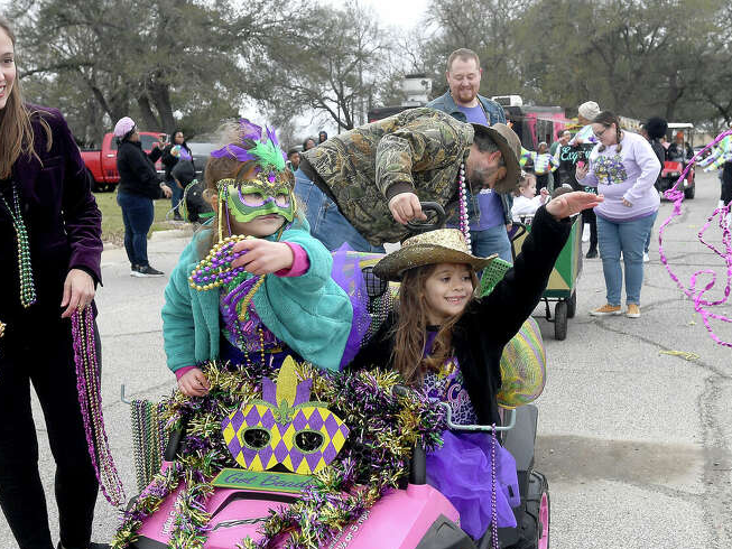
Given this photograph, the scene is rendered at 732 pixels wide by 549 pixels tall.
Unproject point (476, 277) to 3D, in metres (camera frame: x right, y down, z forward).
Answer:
(0.35, 0.01, 2.70)

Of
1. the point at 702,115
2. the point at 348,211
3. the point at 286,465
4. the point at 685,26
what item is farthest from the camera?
the point at 702,115

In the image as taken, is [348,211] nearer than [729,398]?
Yes

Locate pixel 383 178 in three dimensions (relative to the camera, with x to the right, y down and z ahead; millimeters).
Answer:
(70, -364, 3307)

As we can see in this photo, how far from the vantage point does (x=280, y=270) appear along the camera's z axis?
2.30 m

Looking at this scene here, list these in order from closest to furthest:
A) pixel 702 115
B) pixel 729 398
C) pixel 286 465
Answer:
pixel 286 465 < pixel 729 398 < pixel 702 115

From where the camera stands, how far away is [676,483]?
398 centimetres

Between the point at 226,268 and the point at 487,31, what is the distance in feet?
161

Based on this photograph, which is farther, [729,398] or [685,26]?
[685,26]

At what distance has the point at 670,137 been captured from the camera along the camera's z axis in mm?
18782

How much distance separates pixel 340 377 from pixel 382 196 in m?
1.17

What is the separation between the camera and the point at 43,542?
2.98 meters

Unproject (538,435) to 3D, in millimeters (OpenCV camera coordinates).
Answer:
(971, 904, 4747)

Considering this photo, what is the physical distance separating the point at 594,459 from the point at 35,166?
3.00m

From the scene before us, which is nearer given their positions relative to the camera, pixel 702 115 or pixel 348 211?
pixel 348 211

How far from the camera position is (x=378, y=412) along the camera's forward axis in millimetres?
2410

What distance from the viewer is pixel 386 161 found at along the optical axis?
3.34m

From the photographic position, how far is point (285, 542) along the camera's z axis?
202cm

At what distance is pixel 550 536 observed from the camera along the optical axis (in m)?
3.46

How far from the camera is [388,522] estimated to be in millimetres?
2116

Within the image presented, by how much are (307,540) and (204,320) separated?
31.9 inches

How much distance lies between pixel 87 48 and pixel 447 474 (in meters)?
37.3

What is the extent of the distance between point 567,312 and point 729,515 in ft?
13.0
